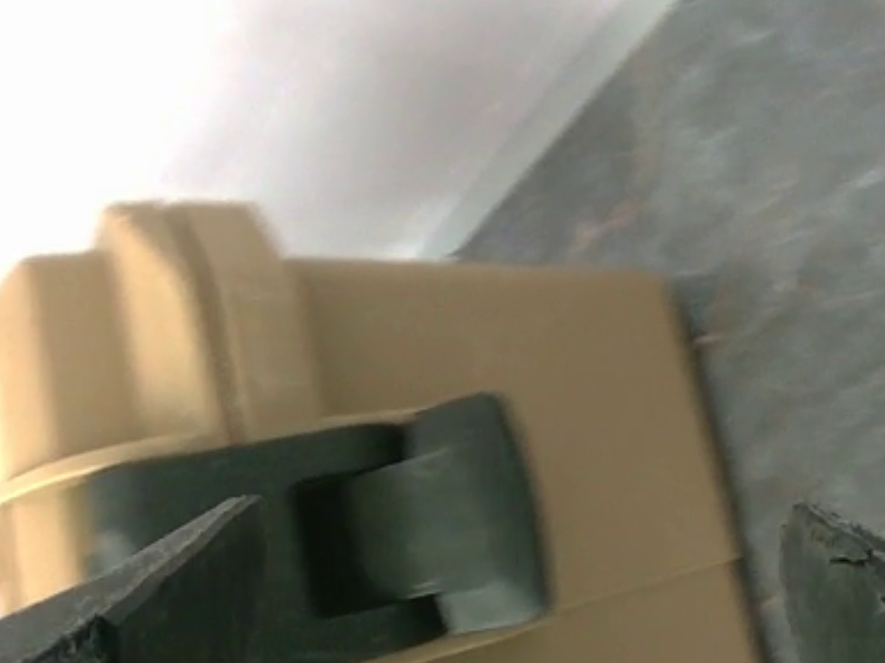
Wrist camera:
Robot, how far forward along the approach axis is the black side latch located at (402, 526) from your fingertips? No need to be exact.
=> approx. 24 mm
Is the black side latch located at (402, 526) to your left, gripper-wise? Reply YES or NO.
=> YES
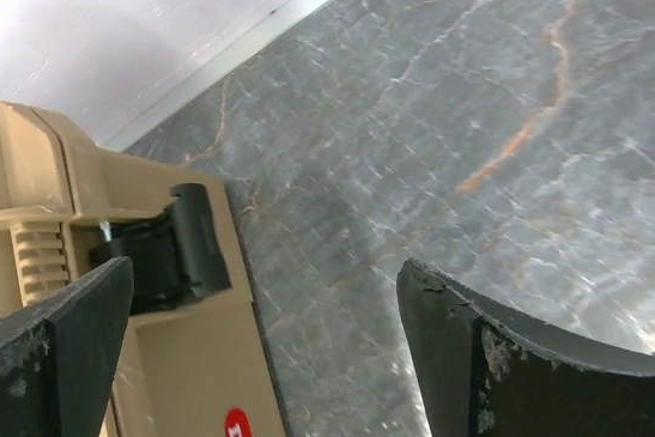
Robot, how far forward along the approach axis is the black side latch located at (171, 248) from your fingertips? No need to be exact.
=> approx. 48 mm
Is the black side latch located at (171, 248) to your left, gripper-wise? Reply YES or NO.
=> YES
